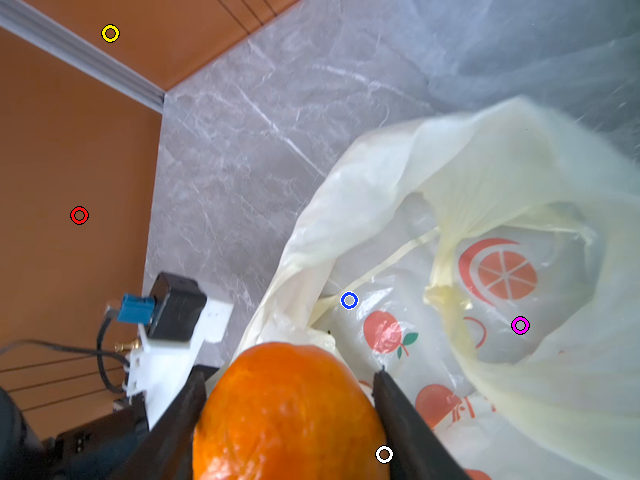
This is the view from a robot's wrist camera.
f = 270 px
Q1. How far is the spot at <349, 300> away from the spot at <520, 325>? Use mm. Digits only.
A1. 167

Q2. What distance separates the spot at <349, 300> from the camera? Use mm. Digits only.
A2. 345

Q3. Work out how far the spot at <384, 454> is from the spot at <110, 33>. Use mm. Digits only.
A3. 806

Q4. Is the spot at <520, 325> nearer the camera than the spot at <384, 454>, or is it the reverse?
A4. spot at <384, 454>

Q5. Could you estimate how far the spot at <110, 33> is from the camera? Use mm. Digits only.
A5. 529

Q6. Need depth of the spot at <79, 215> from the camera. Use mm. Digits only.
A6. 538

